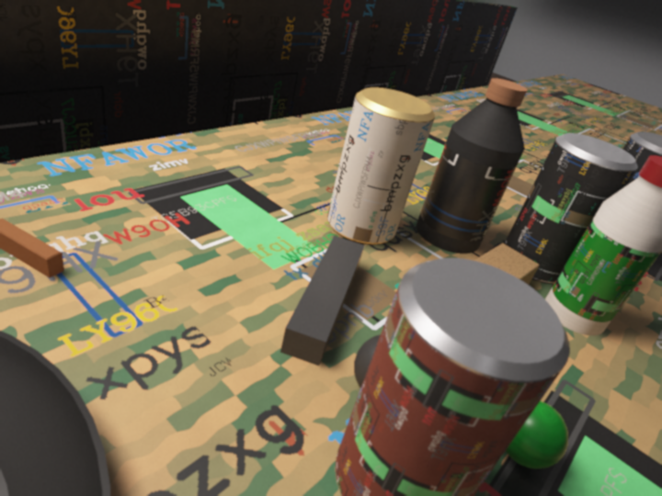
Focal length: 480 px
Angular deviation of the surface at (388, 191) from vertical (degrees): 0
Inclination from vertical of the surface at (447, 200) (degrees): 0
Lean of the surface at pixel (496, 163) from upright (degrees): 0
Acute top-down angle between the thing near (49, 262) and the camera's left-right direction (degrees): 27
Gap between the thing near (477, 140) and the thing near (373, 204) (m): 0.025
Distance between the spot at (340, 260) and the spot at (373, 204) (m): 0.067
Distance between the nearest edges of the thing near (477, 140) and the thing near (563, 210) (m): 0.020
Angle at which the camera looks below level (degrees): 33
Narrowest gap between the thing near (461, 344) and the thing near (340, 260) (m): 0.048
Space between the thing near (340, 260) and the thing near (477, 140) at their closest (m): 0.092
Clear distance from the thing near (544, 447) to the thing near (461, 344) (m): 0.030
